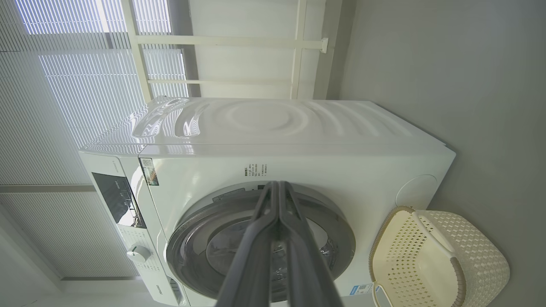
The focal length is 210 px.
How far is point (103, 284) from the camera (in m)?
2.226
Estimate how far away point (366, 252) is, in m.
0.605
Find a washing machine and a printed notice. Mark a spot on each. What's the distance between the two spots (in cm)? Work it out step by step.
Washing machine: at (182, 164), depth ≈ 42.9 cm
Printed notice: at (254, 169), depth ≈ 44.4 cm
Offset in the image plane ≈ 14.8 cm
Depth offset = 44.4 − 42.9 = 1.5 cm
Distance = √(offset in the image plane² + depth offset²) = √(14.8² + 1.5²) = 14.9 cm
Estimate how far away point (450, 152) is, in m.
0.486
